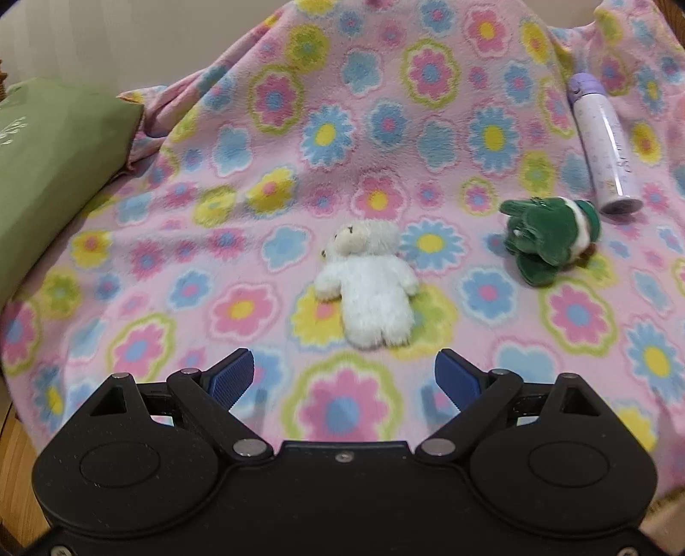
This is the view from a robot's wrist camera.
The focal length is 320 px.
> Verify: the spot at [312, 372] has smaller depth from the camera than the spot at [126, 294]. Answer in JSON.
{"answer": true}
> Does the spot at [183, 294] fall at a range of less than 0.2 metres from the camera? Answer in JSON.
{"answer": false}
> How far into the scene is the spot at [226, 220], counting from the camera, in m? Answer in JSON.
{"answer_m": 0.319}
